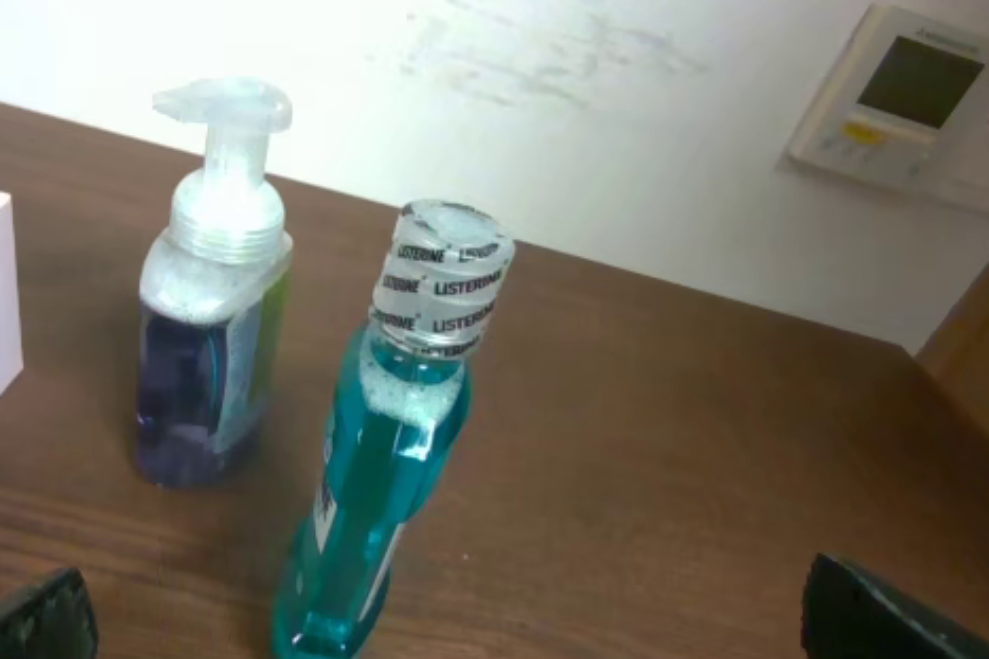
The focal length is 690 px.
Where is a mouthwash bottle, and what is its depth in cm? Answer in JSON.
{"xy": [401, 395], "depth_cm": 17.8}
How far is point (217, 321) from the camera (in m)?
0.253
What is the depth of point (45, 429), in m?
0.308
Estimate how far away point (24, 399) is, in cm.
31.8
